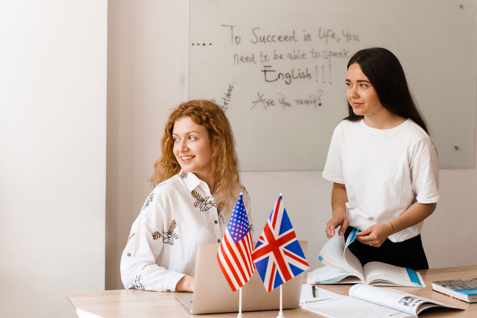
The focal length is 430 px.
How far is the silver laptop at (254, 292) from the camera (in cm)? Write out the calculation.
Edge pixels: (195, 271), (298, 307)
Actual size ≈ 28.0 cm
Size in pixels = √((298 - 195)² + (307 - 271)²) = 109 px
Depth = focal length × actual size / size in pixels = 430 × 28.0 / 109 = 110.5 cm
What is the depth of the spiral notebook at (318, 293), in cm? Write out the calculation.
Edge pixels: (300, 295), (342, 295)
Actual size ≈ 13.0 cm
Size in pixels = 342 - 300 = 42 px
Depth = focal length × actual size / size in pixels = 430 × 13.0 / 42 = 133.1 cm
